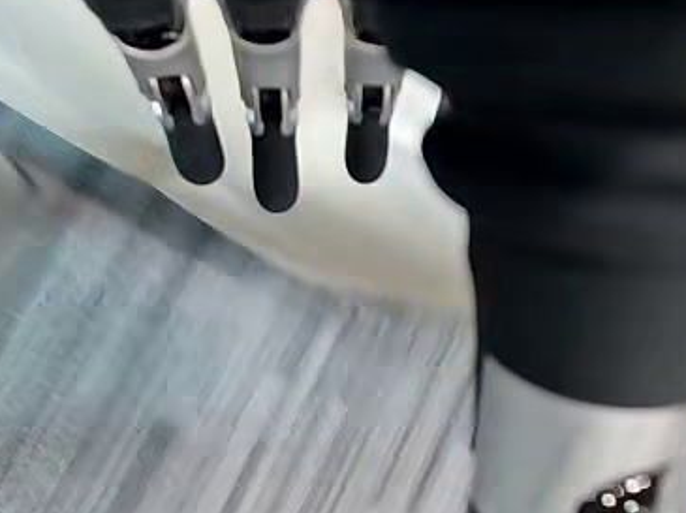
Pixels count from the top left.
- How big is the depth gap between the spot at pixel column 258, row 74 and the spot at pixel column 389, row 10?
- 0.082 m.
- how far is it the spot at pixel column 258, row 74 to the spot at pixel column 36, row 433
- 0.479 m.
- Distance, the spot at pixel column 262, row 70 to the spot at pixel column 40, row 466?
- 0.497 m.
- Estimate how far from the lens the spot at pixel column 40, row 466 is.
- 0.506 m.
